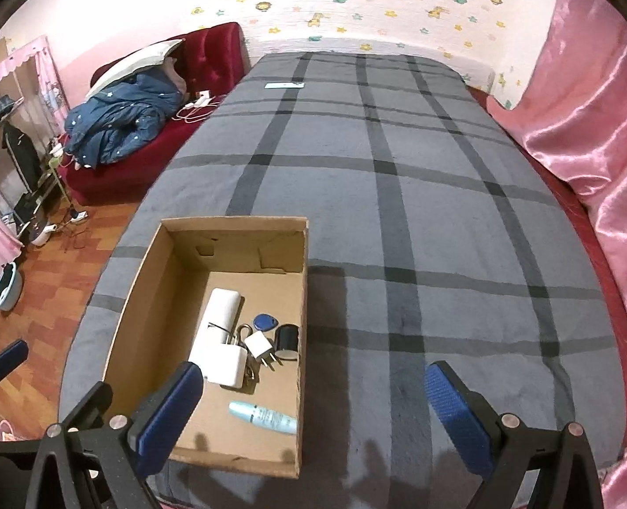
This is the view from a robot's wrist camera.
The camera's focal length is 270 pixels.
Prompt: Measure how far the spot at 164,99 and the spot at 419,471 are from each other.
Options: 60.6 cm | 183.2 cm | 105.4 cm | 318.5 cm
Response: 183.2 cm

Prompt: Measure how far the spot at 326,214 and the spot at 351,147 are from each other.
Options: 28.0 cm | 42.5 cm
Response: 28.0 cm

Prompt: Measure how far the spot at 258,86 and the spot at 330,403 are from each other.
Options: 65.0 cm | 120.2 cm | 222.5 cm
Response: 120.2 cm

